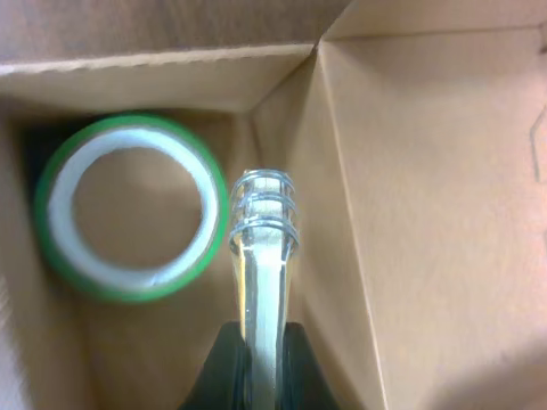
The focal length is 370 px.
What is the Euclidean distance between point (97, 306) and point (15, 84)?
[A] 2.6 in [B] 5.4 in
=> B
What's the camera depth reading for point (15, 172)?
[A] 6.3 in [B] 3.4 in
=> A
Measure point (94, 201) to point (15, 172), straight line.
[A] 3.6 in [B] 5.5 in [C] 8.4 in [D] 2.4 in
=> D
